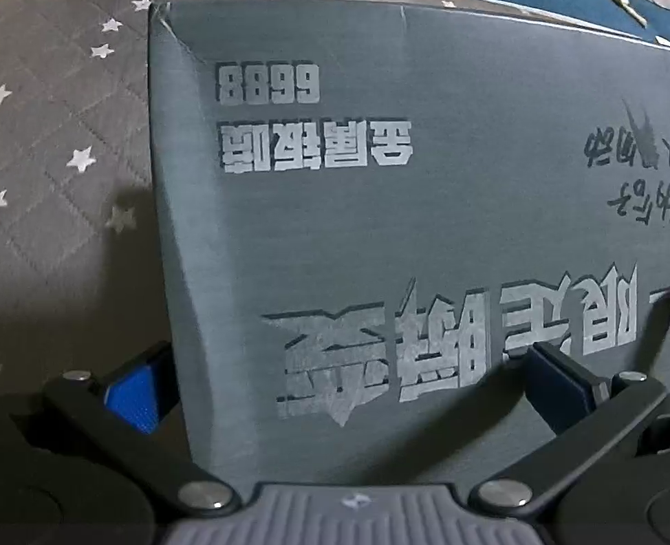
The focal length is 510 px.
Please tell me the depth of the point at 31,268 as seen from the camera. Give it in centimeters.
I'd say 31.3 cm.
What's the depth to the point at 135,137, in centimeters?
Its depth is about 38.8 cm.
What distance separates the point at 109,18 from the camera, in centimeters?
I'd estimate 45.8 cm.
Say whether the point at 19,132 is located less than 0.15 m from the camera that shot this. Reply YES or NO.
NO.
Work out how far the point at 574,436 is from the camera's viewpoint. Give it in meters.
Maybe 0.073 m.
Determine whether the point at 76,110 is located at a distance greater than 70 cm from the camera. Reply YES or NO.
NO.
